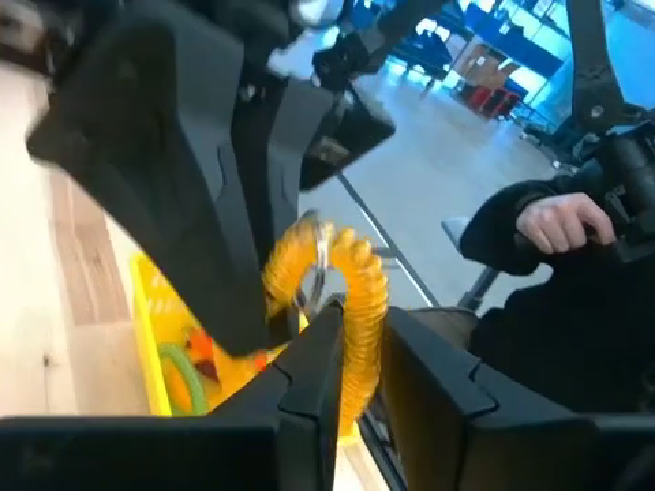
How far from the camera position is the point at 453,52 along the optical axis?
498.6 centimetres

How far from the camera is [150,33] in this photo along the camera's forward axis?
3.75 inches

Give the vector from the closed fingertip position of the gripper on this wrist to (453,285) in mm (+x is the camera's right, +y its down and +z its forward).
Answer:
(661, 194, 2242)

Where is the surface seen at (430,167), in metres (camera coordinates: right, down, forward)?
(0.834, -0.635, 3.593)

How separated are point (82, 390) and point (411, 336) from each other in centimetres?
25.4

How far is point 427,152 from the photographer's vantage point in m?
3.824

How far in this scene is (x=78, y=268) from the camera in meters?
0.328

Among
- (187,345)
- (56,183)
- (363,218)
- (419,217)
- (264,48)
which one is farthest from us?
(419,217)

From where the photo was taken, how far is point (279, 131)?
0.132m

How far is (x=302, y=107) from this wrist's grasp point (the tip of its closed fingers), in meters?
0.071

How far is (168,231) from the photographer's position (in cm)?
11.3

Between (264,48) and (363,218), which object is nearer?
(264,48)

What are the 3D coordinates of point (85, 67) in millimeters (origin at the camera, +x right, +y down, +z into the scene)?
(-55, -40, 99)

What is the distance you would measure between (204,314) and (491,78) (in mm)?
5496

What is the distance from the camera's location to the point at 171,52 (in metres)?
0.098

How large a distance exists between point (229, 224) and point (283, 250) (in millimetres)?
14

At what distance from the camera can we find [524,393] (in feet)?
0.210

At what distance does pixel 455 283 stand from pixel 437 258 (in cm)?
18.0

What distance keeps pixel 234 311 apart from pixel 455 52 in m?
5.535

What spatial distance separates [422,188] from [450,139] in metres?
1.555

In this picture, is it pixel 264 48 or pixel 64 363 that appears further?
pixel 64 363

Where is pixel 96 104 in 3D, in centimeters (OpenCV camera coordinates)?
(-5.6, -3.4, 10.7)

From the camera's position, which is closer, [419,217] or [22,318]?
[22,318]

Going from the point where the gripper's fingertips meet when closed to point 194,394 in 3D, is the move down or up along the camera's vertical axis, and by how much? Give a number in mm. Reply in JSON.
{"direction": "down", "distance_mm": 73}

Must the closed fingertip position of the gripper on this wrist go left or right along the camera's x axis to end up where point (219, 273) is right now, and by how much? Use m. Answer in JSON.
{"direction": "left", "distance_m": 0.036}

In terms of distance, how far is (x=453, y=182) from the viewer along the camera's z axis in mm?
3582

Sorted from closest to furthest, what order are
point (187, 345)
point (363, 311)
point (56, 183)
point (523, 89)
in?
point (363, 311)
point (187, 345)
point (56, 183)
point (523, 89)
